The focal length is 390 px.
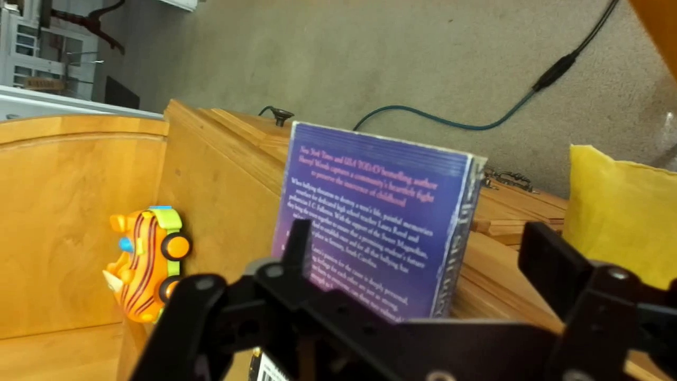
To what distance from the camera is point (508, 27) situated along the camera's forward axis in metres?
0.94

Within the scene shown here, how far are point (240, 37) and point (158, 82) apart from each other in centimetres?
154.7

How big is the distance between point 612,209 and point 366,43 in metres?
1.13

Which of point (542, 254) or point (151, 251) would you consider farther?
point (151, 251)

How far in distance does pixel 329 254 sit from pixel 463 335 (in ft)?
0.33

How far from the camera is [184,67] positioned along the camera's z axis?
2780mm

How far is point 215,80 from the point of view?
234.7cm

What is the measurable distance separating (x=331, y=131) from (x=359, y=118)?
1.17m

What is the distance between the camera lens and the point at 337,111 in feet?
4.69

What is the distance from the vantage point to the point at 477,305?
16.7 cm

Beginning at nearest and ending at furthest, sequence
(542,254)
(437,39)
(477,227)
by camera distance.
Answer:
(542,254) → (477,227) → (437,39)

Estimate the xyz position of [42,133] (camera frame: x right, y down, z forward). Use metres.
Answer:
(-0.311, -0.061, 0.404)

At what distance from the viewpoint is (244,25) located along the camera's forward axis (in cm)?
207.2

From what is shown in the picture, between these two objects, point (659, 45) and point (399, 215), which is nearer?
point (399, 215)

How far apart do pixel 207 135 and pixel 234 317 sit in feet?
1.03

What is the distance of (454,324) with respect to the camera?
0.10 m

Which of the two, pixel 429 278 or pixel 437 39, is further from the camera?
pixel 437 39

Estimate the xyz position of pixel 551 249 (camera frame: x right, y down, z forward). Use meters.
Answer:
(0.073, 0.020, 0.135)

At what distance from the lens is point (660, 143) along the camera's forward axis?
70.9 cm

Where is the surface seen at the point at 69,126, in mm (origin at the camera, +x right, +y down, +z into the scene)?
(-291, -70, 415)

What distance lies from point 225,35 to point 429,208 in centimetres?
241.8

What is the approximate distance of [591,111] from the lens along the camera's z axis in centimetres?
79.4

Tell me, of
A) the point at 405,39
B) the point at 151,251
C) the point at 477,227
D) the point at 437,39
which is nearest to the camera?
the point at 477,227
